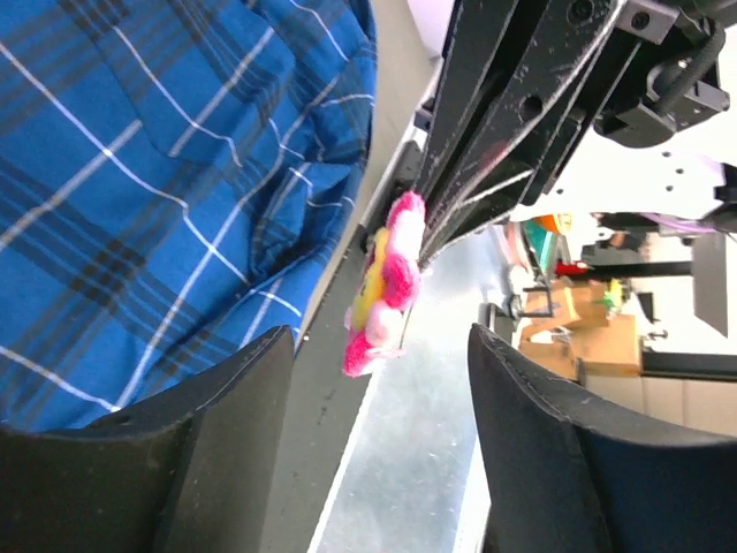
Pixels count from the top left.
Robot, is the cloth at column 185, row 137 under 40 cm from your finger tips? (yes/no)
yes
